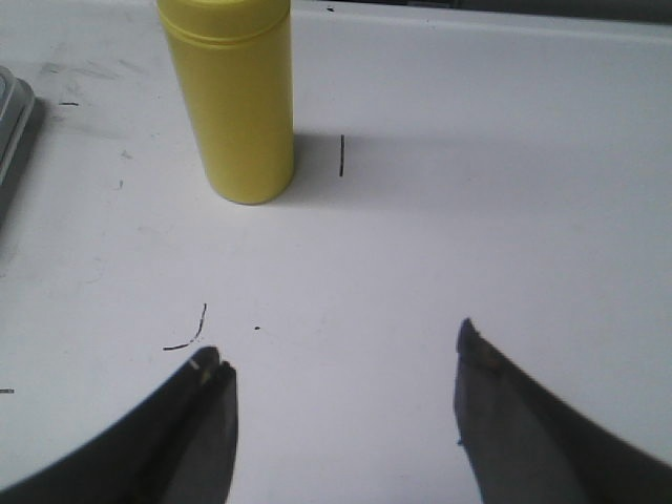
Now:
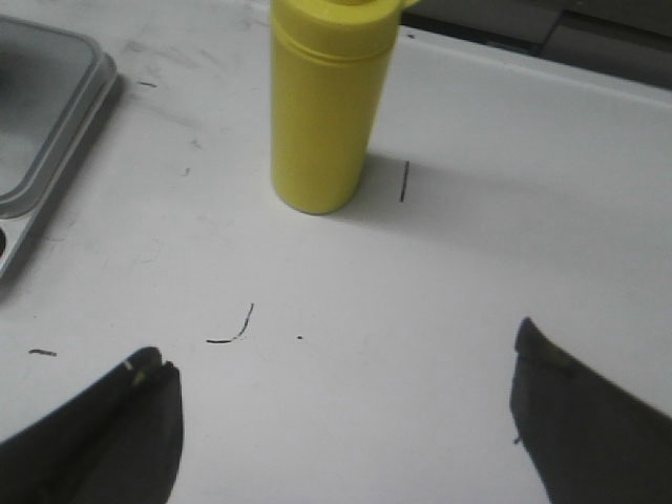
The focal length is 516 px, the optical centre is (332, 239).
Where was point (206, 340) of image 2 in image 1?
[162, 348]
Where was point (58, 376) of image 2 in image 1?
[19, 409]
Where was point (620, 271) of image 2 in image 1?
[567, 207]
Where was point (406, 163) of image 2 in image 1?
[341, 137]
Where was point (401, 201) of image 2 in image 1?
[341, 175]
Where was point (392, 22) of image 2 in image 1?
out of view
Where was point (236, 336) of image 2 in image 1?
[193, 339]
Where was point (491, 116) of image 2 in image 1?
[421, 76]
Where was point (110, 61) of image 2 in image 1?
[25, 86]
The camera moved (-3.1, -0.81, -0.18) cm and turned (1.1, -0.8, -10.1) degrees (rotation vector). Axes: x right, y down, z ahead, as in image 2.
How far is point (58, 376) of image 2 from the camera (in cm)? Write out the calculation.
Same point in image 1: (19, 409)
Lens distortion: small
With the camera's turn undone = (19, 409) rotated by (-1.1, 0.8, 10.1) degrees = (1, 362)
Disparity in x = 1 - 58 = -57 px
Pixels from centre = 1 - 332 = -331 px
Depth = (focal length × move right - pixels from centre × move ahead) / disparity = (516 × (-3.1) - (-331) × (-0.18)) / (-57) = (-1599.6 - 59.58) / (-57) = -1659.18 / (-57) = 29.1 cm
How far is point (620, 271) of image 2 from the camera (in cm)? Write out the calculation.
Same point in image 1: (567, 207)
Lens distortion: small
With the camera's turn undone = (567, 207) rotated by (-1.1, 0.8, 10.1) degrees = (577, 259)
Disparity in x = 577 - 620 = -43 px
Pixels from centre = 577 - 332 = 245 px
Depth = (focal length × move right - pixels from centre × move ahead) / disparity = (516 × (-3.1) - 245 × (-0.18)) / (-43) = (-1599.6 - (-44.1)) / (-43) = -1555.5 / (-43) = 36.2 cm
